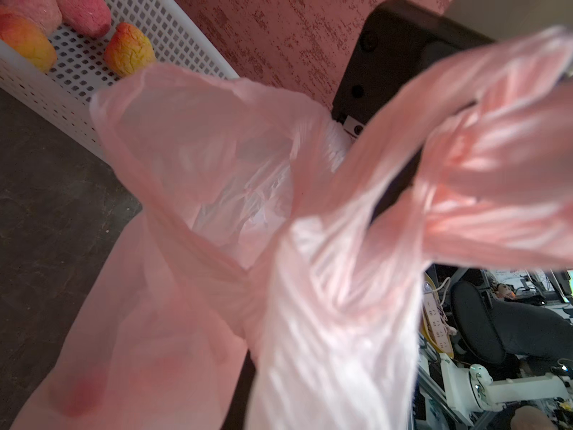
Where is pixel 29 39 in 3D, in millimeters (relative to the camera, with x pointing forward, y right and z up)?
(222, -266, 170)

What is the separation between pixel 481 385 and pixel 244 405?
3.515 feet

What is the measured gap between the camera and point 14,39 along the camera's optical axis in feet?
0.701

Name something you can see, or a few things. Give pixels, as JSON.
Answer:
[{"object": "tight twist", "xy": [250, 297]}]

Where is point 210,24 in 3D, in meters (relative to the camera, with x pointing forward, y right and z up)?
(0.604, -0.200, 0.461)

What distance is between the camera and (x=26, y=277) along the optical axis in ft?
0.695

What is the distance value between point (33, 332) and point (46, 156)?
0.589ft

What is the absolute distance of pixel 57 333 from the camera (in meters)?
0.216

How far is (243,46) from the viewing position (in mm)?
621

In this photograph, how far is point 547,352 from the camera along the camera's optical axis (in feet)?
6.643

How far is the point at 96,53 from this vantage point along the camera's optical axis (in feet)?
1.102

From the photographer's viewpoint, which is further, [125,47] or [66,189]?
[125,47]

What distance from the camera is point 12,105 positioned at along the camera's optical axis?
0.245 metres

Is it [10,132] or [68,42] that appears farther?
[68,42]

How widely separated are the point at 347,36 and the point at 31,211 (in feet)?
2.126

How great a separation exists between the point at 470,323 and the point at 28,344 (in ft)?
5.029

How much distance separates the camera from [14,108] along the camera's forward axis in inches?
9.65

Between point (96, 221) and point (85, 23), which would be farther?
point (85, 23)
